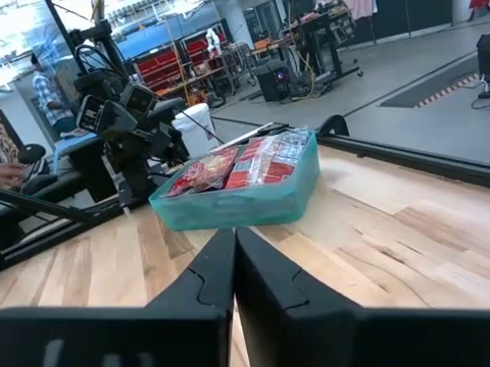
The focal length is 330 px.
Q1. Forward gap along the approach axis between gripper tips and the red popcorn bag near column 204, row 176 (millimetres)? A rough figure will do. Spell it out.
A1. Four hundred ten millimetres

